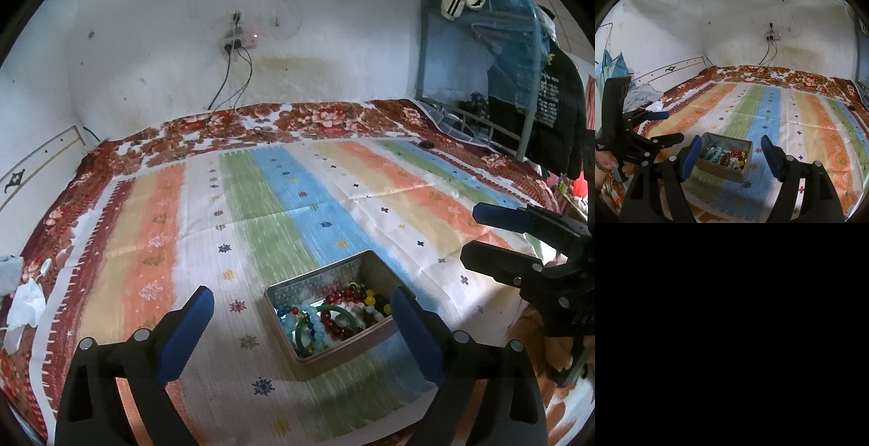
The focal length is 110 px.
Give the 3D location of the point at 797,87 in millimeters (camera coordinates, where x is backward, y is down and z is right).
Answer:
(-775, -210, 574)

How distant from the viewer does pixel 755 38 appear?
3.321 feet

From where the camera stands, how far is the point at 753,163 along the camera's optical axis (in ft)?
0.89

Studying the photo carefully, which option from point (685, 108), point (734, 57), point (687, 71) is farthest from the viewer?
point (734, 57)

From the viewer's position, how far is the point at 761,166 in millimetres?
258

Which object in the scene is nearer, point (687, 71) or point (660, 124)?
point (660, 124)

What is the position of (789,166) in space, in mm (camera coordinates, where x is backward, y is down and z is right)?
(-66, 44, 46)

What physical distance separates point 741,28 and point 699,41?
64.8cm

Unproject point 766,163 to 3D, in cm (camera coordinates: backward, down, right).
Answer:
(-26.3, 15.0, 9.8)

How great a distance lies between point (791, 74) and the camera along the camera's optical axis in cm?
92.3

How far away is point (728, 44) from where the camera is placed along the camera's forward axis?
118.5cm

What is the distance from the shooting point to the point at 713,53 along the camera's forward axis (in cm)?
133.9

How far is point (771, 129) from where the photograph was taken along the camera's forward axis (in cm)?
39.0

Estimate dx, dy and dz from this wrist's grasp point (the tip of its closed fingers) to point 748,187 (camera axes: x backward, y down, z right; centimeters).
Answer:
(-8.0, 15.3, 4.0)

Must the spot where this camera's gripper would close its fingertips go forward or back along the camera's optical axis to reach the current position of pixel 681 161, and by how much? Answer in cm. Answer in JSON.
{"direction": "back", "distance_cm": 5.6}

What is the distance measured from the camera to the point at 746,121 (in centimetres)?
44.8

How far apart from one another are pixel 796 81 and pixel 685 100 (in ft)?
3.20

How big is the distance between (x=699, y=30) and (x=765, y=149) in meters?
1.74

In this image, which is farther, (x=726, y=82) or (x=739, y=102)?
(x=726, y=82)

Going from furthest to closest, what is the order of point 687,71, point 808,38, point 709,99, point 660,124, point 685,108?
point 687,71 → point 808,38 → point 709,99 → point 685,108 → point 660,124

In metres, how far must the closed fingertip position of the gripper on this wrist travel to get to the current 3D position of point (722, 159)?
0.20

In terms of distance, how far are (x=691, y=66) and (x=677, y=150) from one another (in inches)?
46.63

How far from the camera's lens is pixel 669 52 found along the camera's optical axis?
91.8cm

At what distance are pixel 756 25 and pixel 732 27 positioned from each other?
0.32m

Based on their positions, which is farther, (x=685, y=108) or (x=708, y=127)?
(x=685, y=108)

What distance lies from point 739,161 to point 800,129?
0.29 m

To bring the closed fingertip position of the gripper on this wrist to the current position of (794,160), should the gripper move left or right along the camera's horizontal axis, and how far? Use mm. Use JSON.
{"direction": "right", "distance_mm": 53}
